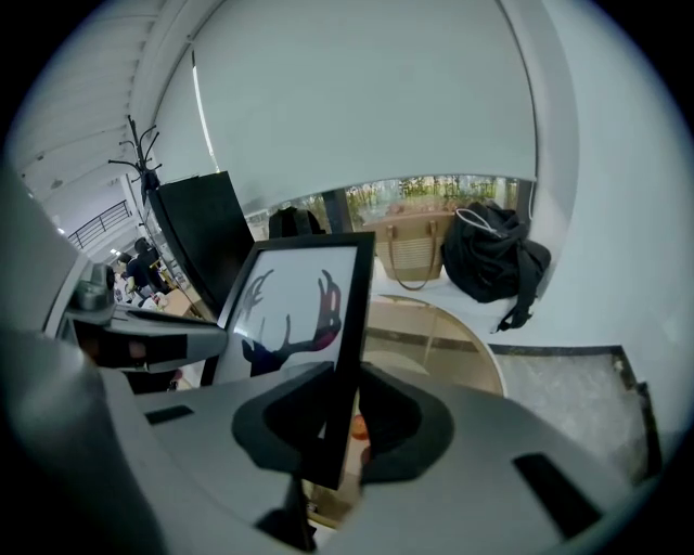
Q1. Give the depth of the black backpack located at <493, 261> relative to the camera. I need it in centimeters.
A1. 39.4 centimeters

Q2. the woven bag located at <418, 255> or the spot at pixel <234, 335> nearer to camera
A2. the spot at pixel <234, 335>

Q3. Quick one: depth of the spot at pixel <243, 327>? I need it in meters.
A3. 0.137 meters

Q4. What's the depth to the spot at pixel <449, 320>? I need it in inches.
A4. 16.6 inches

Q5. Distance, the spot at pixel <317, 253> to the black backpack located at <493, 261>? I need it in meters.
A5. 0.524 meters

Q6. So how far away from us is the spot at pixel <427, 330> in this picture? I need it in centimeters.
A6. 49.6 centimeters

